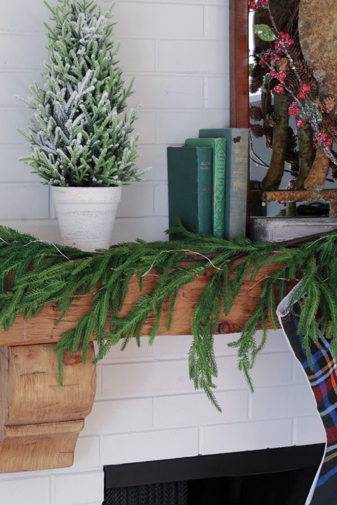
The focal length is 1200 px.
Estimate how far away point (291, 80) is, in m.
2.295
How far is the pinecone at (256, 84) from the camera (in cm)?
233.5
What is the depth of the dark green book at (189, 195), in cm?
223.5
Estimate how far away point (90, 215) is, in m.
2.166
